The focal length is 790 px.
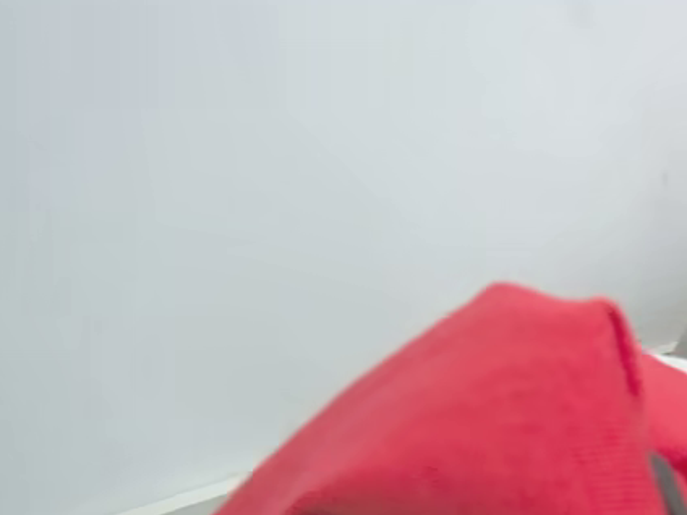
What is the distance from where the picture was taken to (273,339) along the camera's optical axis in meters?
0.661

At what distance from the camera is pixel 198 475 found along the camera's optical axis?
2.271ft

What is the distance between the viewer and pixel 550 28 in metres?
0.625

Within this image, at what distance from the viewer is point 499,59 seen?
0.622 m

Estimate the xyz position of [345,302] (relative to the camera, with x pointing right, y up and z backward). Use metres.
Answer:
(0.003, -0.036, -0.671)

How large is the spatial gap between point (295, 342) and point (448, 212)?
0.527ft

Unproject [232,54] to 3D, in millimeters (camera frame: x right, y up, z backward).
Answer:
(-62, 122, -559)

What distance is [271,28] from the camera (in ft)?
1.833

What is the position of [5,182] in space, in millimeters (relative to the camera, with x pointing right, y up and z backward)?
(-187, 39, -545)

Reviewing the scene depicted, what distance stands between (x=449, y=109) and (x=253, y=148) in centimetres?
14.6

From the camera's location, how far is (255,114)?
1.900 feet

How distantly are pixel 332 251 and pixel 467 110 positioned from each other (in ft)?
0.486

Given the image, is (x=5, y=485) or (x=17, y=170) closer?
(x=17, y=170)

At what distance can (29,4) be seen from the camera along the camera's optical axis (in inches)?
20.12

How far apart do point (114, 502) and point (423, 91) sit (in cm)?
39.7

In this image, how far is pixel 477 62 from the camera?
0.618m

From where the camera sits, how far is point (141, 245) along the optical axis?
59.2cm

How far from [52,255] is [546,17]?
377 mm

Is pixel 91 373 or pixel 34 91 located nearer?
pixel 34 91

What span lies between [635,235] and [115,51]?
0.470 m
